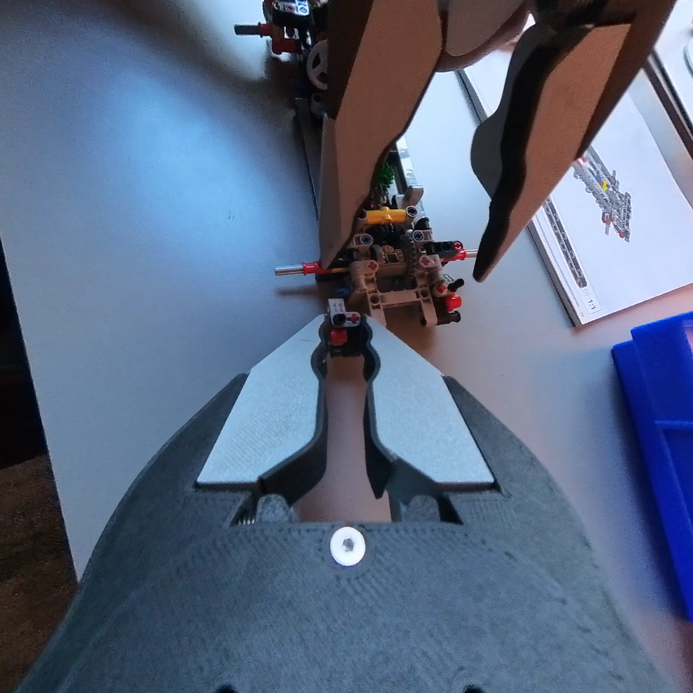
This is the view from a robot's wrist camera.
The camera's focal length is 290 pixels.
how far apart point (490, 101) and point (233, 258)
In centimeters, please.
I'd say 25.2 cm.
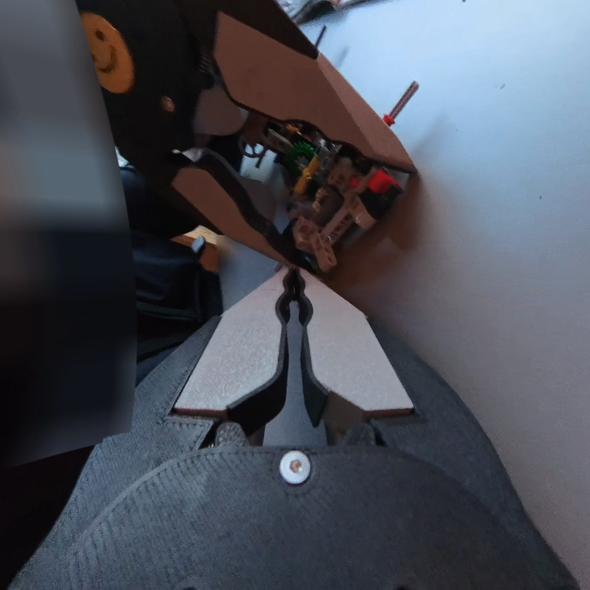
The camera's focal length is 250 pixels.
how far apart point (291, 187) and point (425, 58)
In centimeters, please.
I'd say 10.3 cm.
